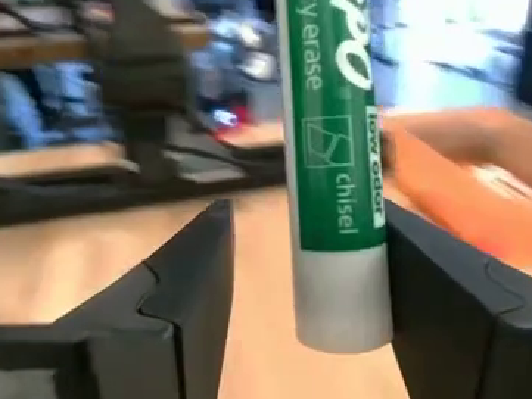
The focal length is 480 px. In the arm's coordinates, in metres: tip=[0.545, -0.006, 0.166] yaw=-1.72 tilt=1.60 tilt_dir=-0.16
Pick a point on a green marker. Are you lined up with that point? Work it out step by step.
Green marker: pixel (332, 145)
Where the gripper would land if it went straight down: (309, 223)
Offset right in the image ~ 0.004 m
Offset up in the image ~ -0.015 m (measured in the arm's xy plane; from this camera angle, the point appears above the landing spot)
Image right, in the arm's axes = (cos(yaw), sin(yaw)) = (cos(-1.72), sin(-1.72)) = (-0.149, -0.989)
Image up, in the arm's axes = (-sin(yaw), cos(yaw)) = (0.989, -0.149)
Move = offset right * image right + offset up * image up = 0.004 * (-0.149, -0.989) + (-0.015) * (0.989, -0.149) = (-0.015, -0.002) m
Target = tip + move = (0.545, -0.006) + (-0.015, -0.002) = (0.530, -0.008) m
Distance to move = sqrt((-0.015)**2 + (-0.002)**2) = 0.015 m
Lined up (within 0.02 m)? 0.015 < 0.02, so yes
